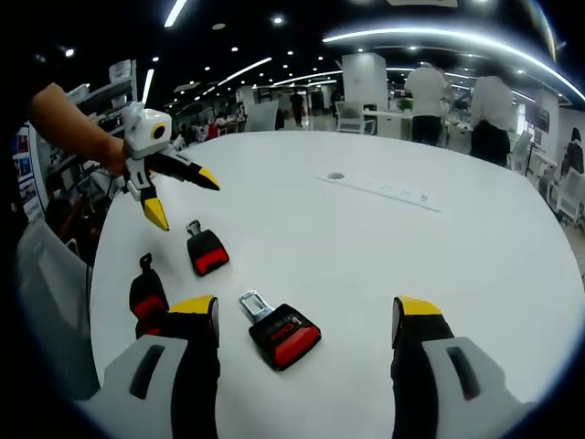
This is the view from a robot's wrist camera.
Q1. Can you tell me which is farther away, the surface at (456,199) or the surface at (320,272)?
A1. the surface at (456,199)

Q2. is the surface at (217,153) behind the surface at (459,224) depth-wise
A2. yep

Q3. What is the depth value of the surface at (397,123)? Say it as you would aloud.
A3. two hundred sixty-seven centimetres

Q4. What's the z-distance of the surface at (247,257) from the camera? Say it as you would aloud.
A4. twenty-six centimetres

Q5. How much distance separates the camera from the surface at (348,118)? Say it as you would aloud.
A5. two hundred sixty-four centimetres

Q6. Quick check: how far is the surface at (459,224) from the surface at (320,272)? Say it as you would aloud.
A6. twenty-seven centimetres

